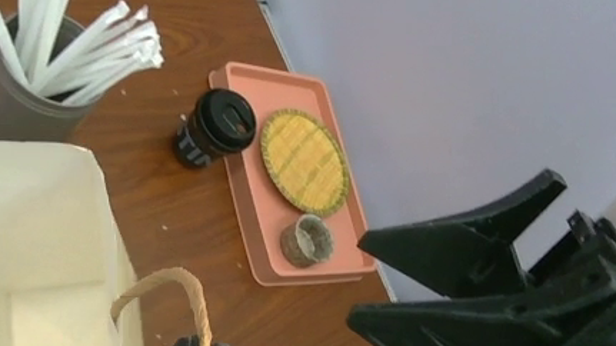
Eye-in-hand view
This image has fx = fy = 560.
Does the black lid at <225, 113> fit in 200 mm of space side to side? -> Yep
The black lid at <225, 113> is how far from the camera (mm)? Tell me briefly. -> 701 mm.
